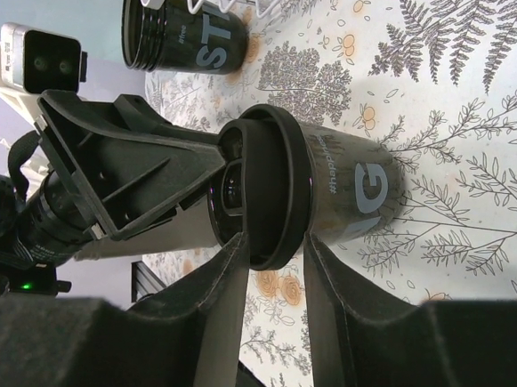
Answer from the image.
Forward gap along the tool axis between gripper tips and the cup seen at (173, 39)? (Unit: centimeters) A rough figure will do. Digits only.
23
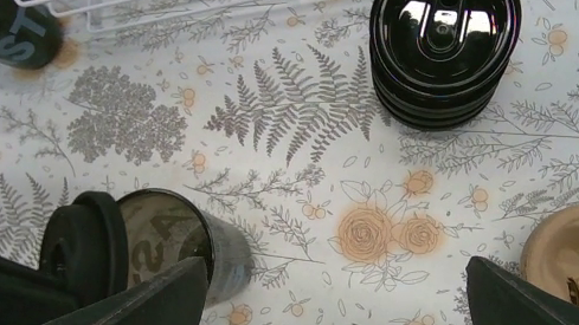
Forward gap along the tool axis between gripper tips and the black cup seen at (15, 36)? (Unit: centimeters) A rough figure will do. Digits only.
28
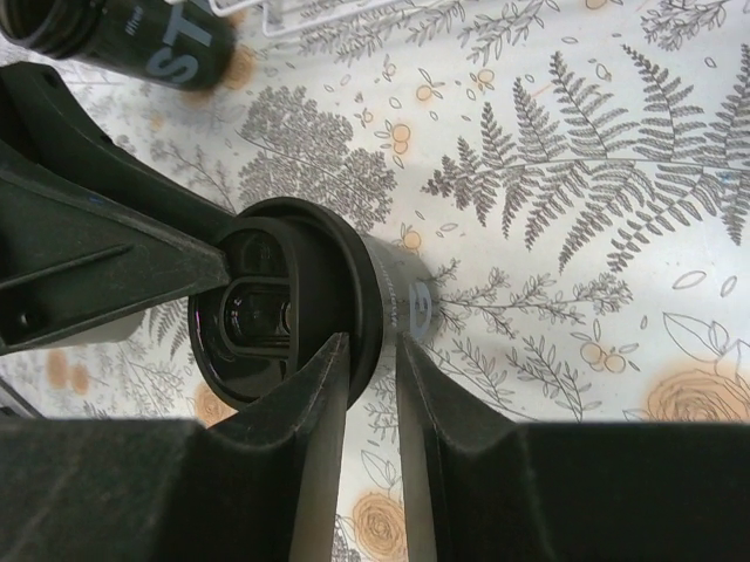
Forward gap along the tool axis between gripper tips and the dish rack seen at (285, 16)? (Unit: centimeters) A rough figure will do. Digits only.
24
